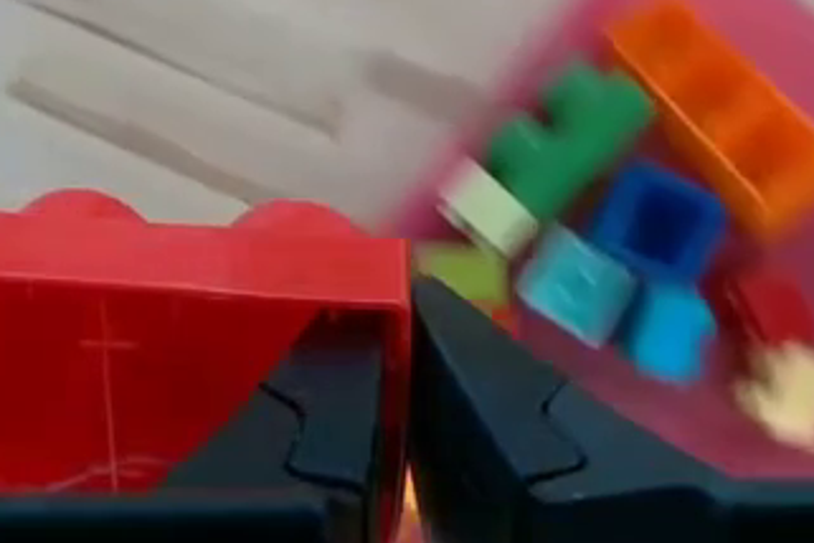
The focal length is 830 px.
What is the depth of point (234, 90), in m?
0.38
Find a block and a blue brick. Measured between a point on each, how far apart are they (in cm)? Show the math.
Block: at (574, 287), depth ≈ 32.7 cm
Blue brick: at (660, 222), depth ≈ 30.7 cm
Offset in the image plane ≈ 3.8 cm
Depth offset = 32.7 - 30.7 = 2.0 cm
Straight-line distance = √(offset in the image plane² + depth offset²) = √(3.8² + 2.0²) = 4.3 cm
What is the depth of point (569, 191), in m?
0.33
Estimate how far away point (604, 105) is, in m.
0.32
